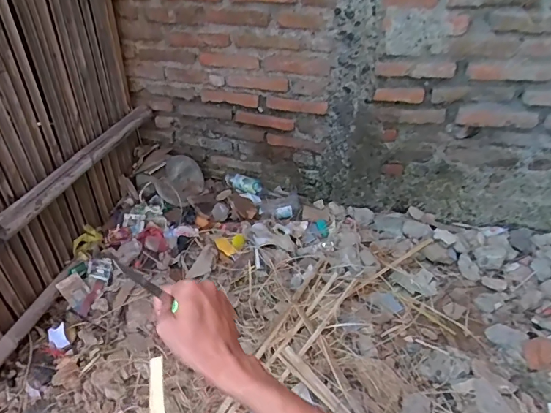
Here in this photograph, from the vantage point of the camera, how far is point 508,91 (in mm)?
1366

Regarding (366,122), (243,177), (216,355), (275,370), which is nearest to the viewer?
(216,355)

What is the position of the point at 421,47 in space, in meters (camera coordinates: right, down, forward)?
(0.414, -0.461, 1.314)

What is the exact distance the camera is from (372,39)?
1323 millimetres

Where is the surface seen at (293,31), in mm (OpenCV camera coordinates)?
(47, -549, 1358)

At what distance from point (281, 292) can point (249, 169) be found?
60.0cm

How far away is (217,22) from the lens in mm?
1415

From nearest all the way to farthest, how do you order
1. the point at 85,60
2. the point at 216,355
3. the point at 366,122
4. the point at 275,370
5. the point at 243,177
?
1. the point at 216,355
2. the point at 275,370
3. the point at 85,60
4. the point at 366,122
5. the point at 243,177

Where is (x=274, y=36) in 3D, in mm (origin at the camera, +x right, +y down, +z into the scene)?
(-10, -543, 1382)

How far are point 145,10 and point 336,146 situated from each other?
2.710 ft

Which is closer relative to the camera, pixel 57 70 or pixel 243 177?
pixel 57 70

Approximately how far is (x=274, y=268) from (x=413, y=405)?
551 millimetres

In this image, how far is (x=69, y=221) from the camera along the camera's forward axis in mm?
1317

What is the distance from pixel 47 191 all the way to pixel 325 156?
93.4 cm

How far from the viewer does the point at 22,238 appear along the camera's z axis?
1.11 m

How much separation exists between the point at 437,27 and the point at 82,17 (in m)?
1.05

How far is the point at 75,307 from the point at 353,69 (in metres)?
1.13

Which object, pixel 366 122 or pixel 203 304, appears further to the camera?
pixel 366 122

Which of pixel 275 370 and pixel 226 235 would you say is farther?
pixel 226 235

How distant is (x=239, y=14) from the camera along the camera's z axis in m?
1.38

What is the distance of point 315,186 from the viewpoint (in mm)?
1634

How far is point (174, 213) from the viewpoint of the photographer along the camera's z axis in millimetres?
1591

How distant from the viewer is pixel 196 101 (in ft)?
5.24
